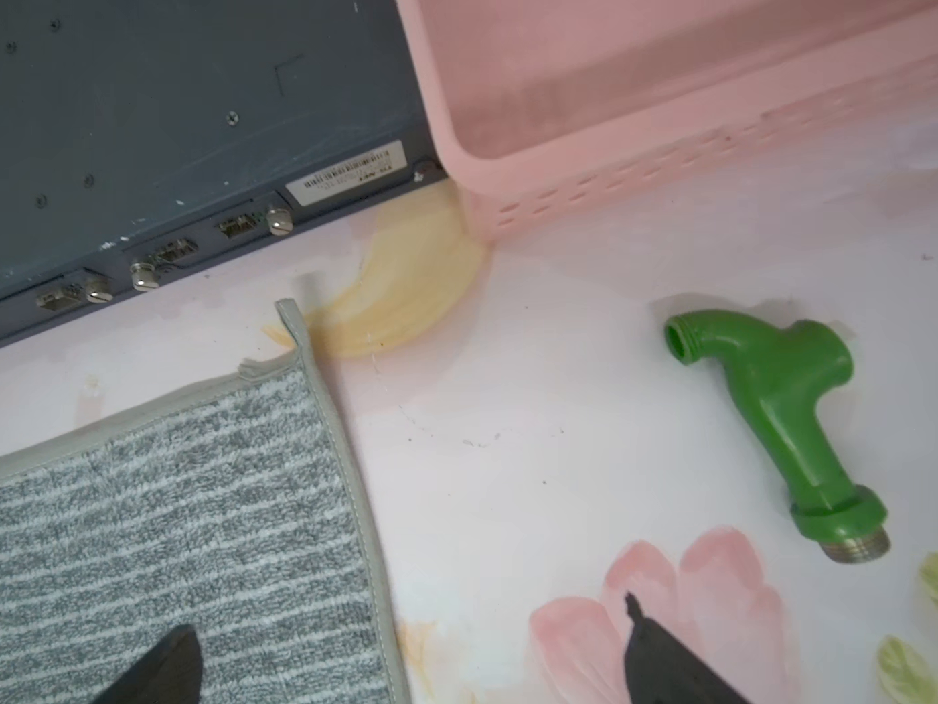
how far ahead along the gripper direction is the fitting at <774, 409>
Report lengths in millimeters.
93 millimeters or so.
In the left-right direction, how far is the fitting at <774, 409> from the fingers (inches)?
5.6 inches to the right to line up with the fitting at <774, 409>.
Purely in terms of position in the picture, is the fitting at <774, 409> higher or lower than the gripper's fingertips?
In the picture, the fitting at <774, 409> appears higher than the gripper's fingertips.
